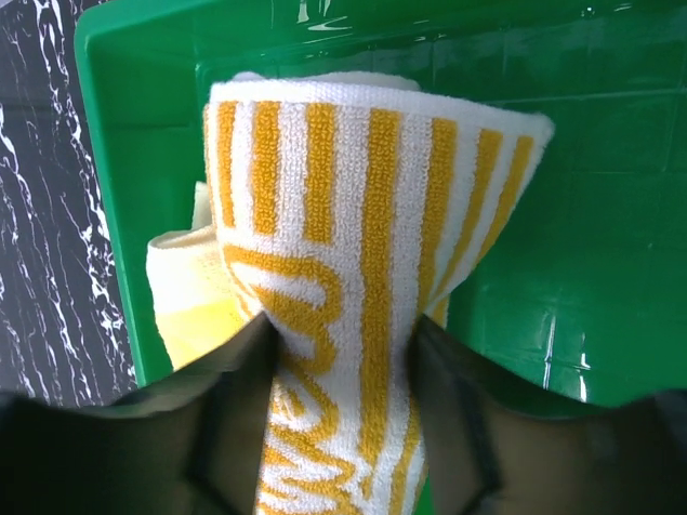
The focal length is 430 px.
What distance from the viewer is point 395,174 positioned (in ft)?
0.33

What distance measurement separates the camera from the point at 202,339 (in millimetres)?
205

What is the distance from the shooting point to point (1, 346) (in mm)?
584

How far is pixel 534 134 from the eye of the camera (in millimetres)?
109

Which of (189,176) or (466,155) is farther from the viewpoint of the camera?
(189,176)

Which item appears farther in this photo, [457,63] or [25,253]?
[25,253]

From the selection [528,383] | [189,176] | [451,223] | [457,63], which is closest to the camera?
[528,383]

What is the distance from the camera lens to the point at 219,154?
0.11 m

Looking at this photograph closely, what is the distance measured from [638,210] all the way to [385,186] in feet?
0.33

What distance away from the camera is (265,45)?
20.5 cm

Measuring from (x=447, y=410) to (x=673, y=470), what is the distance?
5.7cm

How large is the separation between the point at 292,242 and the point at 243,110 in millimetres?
35

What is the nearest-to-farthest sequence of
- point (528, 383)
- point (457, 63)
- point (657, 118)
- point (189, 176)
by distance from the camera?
point (528, 383)
point (657, 118)
point (457, 63)
point (189, 176)

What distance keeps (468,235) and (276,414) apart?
81 mm

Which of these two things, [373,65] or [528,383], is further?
[373,65]

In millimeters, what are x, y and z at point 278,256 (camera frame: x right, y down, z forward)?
(-17, 0, 113)

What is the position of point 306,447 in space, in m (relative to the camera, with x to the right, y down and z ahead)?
(-0.012, 0.060, 0.133)

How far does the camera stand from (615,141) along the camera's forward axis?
0.472ft

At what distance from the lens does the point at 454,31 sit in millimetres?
163

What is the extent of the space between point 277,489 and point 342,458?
0.098 ft

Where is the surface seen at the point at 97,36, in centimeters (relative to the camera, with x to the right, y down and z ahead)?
(-11.1, -10.0, 19.2)

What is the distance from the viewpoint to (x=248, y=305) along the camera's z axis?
0.13m

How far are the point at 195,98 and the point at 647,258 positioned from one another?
0.23 m
